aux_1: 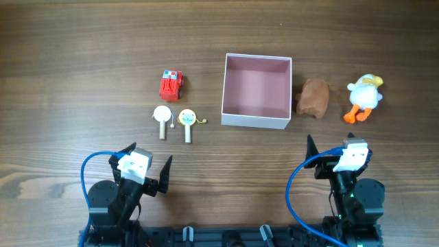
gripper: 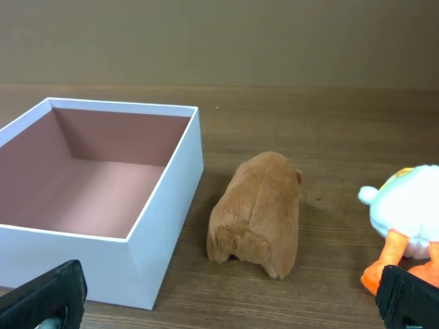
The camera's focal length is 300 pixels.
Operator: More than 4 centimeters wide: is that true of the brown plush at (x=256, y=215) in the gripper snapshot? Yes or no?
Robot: Yes.
